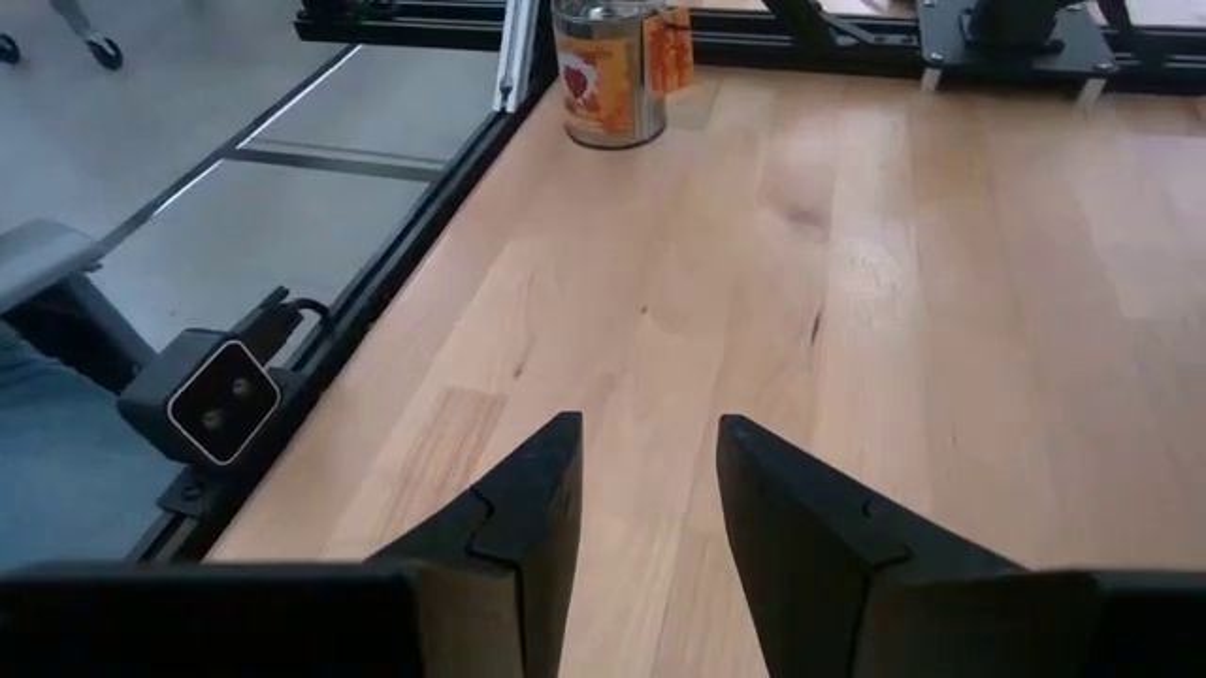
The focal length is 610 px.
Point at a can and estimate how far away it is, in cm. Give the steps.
Location: (613, 102)
Edges: (559, 77), (649, 69)
Apparent span = √((649 − 559)² + (77 − 69)²) = 90 px
Physical span ≈ 6.2 cm
Depth = focal length × physical span / apparent span = 610 × 6.2 / 90 = 42.0 cm
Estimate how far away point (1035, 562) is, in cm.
22.5
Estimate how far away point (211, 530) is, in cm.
25.9
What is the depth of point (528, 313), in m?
0.332
